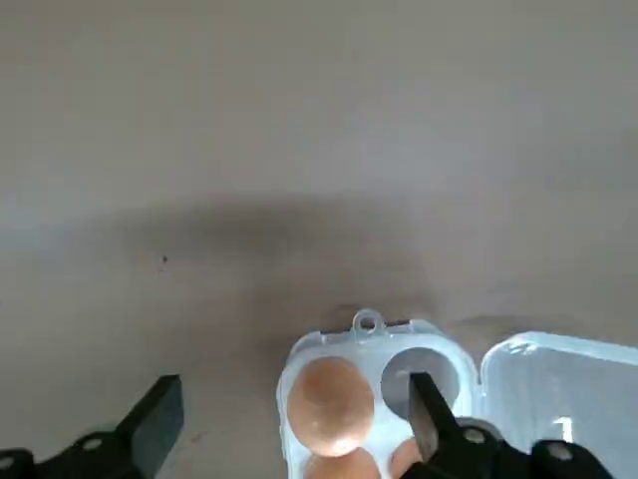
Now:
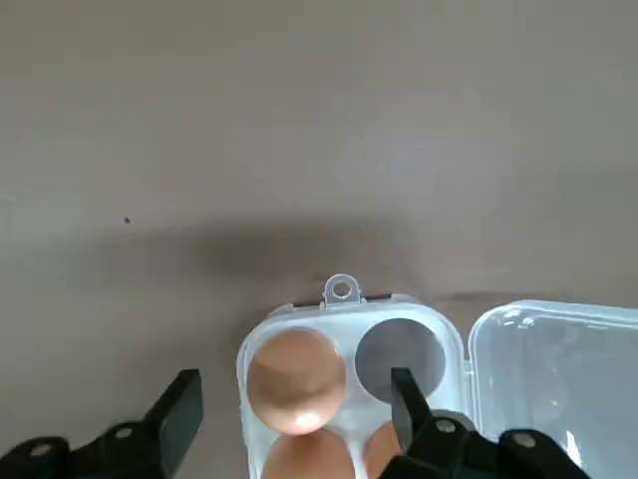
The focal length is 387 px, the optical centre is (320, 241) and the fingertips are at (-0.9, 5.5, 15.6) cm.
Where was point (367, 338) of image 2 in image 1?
[390, 366]
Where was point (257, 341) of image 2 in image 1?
[293, 371]
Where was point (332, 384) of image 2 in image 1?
[361, 410]
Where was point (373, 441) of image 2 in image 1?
[397, 455]
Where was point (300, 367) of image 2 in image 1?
[332, 393]
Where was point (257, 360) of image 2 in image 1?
[294, 389]
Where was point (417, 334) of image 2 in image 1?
[434, 361]
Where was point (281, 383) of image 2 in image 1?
[316, 409]
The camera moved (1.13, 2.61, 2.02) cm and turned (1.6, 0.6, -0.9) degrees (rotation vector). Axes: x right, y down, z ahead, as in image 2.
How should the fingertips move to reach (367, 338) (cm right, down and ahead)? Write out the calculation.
Same point in image 1: (390, 366)
Lens distortion: small
Without the rotation = (390, 366) rotated by (-1.6, -0.6, 0.9) degrees = (384, 379)
Disparity in y = 379 - 338 = 41 px
Pixels from centre = 379 - 241 = 138 px
Depth = (focal length * move down - pixels from centre * move ahead) / disparity = (387 * 2.61 - 138 * 2.02) / 41 = (1010.07 - 278.76) / 41 = 731.31 / 41 = 17.8 cm
Right of the camera = (x - centre x) * depth / focal length = (367 - 320) * 17.8 / 387 = 2.2 cm
Down from the camera = (y - centre y) * depth / focal length = (338 - 241) * 17.8 / 387 = 4.5 cm
From the fingertips = (right, down, depth) - fingertips = (2.2, 4.5, 17.8) - (-0.9, 5.5, 15.6) = (3.1, -1.0, 2.2) cm
Is that point where the fingertips would close? no
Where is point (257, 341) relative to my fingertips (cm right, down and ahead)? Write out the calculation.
Same point in image 1: (293, 371)
Lens distortion: small
Without the rotation = (293, 371) rotated by (-1.6, -0.6, 0.9) degrees = (286, 383)
Disparity in y = 383 - 341 = 42 px
Pixels from centre = 383 - 241 = 142 px
Depth = (focal length * move down - pixels from centre * move ahead) / disparity = (387 * 2.61 - 142 * 2.02) / 42 = (1010.07 - 286.84) / 42 = 723.23 / 42 = 17.2 cm
Right of the camera = (x - centre x) * depth / focal length = (257 - 320) * 17.2 / 387 = -2.8 cm
Down from the camera = (y - centre y) * depth / focal length = (341 - 241) * 17.2 / 387 = 4.4 cm
From the fingertips = (right, down, depth) - fingertips = (-2.8, 4.4, 17.2) - (-0.9, 5.5, 15.6) = (-1.9, -1.1, 1.6) cm
Is that point where the fingertips would close? no
